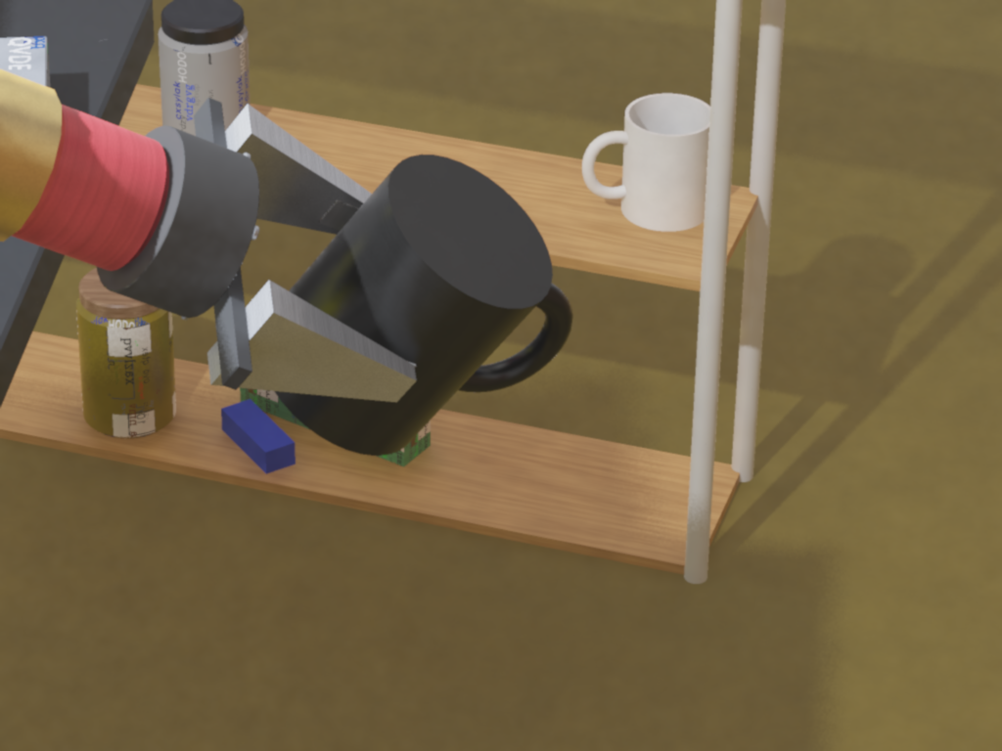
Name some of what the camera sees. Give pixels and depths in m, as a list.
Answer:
- mug (432, 297): 1.097 m

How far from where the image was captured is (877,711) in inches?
104.82

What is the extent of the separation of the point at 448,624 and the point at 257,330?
1.695 meters

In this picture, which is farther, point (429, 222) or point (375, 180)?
point (375, 180)

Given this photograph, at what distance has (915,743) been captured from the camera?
2.629 meters

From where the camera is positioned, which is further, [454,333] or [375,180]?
[375,180]

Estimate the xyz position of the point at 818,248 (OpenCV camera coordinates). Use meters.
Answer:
(0.314, -0.125, 3.271)

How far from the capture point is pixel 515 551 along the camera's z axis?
2.839 meters

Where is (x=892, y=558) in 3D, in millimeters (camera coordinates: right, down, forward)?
(336, 157, 2837)

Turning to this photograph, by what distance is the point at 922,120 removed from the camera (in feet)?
11.470

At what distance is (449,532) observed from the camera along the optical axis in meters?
2.860

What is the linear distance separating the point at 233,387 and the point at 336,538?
1.788 meters

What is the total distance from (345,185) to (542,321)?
6.572 ft

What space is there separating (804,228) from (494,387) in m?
2.145

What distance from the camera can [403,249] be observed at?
109.5 centimetres

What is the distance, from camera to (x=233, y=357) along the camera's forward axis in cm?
106.5

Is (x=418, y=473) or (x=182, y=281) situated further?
(x=418, y=473)

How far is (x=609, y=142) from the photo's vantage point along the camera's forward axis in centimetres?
269.5
